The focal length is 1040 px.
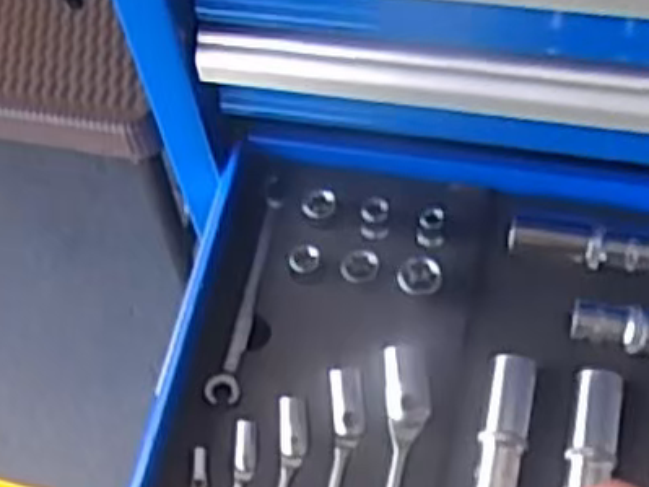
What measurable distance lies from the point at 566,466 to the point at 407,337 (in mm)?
104

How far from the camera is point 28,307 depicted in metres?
1.233

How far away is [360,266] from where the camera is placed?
0.580 meters

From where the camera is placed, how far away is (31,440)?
1.159 meters

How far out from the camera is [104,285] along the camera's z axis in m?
1.231

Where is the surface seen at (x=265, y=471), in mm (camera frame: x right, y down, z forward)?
(-31, 120, 539)

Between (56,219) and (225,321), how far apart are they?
0.756 m

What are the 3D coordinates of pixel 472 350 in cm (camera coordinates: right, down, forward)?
(7.8, 5.8, 55.9)

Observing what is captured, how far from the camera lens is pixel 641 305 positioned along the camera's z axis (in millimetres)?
555

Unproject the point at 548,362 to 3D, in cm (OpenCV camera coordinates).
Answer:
(11.8, 6.3, 55.8)

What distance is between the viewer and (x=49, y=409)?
3.847 ft

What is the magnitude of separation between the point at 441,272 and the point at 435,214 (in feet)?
0.115

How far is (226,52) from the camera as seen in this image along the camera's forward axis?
0.550 meters

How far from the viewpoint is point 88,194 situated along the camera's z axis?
1288mm

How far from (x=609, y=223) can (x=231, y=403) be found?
0.744ft

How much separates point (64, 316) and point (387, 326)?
738 millimetres

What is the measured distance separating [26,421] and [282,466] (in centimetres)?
71.2

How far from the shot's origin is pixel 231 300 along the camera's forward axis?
59.3cm
